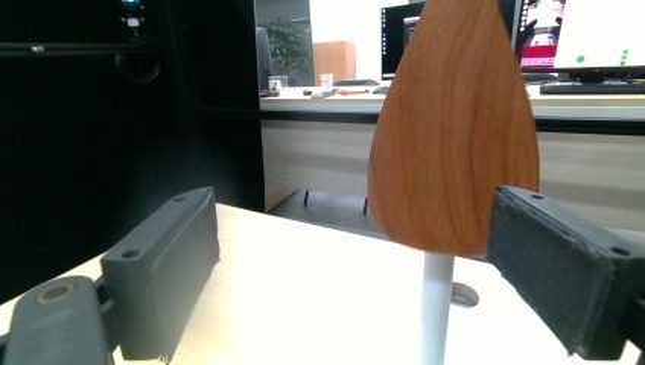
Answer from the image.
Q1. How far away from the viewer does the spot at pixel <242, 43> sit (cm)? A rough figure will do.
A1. approximately 131 centimeters

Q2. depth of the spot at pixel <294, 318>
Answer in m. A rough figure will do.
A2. approximately 0.39 meters

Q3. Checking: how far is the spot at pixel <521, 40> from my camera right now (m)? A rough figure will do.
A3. approximately 1.45 meters

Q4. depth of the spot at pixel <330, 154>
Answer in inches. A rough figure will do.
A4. approximately 68 inches

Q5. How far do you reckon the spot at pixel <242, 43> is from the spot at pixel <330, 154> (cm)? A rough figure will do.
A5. approximately 68 centimeters

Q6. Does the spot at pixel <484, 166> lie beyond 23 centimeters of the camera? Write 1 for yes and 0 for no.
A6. 0

